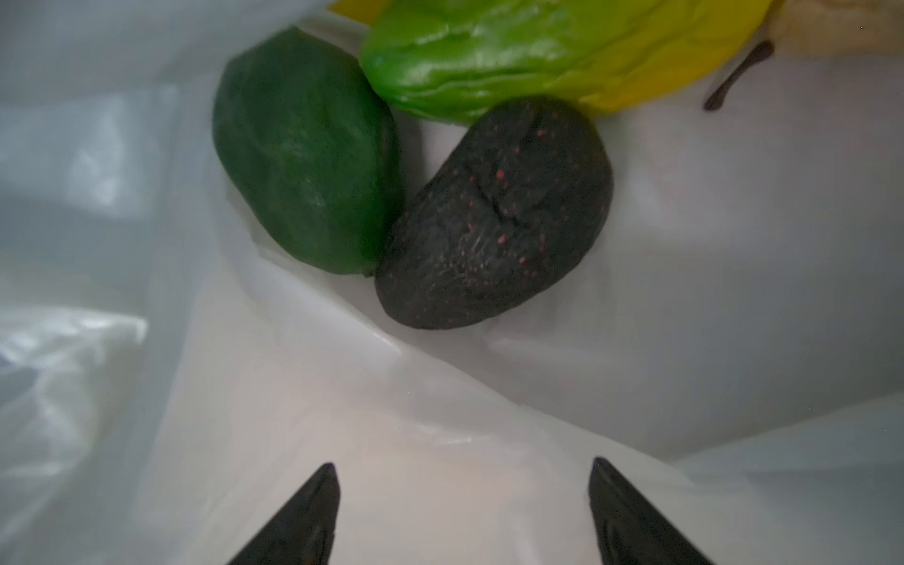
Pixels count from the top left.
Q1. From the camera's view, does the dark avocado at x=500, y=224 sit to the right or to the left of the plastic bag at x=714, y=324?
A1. left

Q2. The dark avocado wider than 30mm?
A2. yes

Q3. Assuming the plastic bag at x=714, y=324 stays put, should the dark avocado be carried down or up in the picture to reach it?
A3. down

